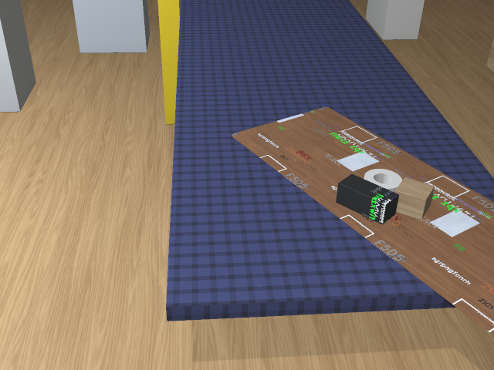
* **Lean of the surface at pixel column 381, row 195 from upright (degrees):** 90
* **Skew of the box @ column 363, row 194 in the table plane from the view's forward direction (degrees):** 48
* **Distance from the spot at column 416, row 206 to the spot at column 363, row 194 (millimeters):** 86
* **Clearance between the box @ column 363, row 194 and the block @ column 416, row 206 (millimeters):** 5
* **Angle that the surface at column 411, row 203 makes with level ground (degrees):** 90
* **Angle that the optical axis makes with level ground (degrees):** 33
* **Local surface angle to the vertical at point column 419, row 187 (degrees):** 90
